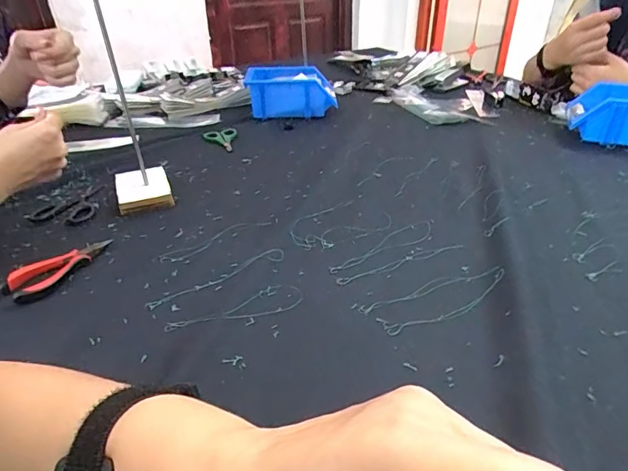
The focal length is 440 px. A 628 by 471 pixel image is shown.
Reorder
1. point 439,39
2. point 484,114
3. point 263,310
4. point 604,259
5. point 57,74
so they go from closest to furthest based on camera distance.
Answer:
point 263,310, point 604,259, point 57,74, point 484,114, point 439,39

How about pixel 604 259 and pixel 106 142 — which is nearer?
pixel 604 259

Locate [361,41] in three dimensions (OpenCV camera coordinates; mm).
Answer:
(255, -1034, 2373)

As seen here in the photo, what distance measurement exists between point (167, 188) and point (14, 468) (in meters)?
0.430

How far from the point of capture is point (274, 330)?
0.408 meters

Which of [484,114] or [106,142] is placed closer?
[106,142]

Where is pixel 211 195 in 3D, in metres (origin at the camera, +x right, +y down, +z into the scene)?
(-0.145, -0.056, 0.629)

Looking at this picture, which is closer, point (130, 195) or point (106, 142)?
point (130, 195)

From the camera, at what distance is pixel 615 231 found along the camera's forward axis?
533 millimetres

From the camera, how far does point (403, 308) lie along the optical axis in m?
0.428

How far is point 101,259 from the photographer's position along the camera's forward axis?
1.636 feet

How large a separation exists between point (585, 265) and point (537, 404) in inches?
8.59

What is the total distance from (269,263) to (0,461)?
11.28 inches

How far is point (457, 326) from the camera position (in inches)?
15.92

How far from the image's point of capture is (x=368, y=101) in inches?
39.89

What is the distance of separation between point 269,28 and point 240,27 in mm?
203

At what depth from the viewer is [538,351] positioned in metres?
0.376

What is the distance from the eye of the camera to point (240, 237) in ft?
1.762

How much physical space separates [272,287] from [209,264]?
8.4 centimetres

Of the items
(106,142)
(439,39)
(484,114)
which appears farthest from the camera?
(439,39)

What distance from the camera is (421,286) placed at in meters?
0.455

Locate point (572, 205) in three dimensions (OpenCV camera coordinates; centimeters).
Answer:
(34.4, -4.0, 59.0)

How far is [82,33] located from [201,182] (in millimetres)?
1523
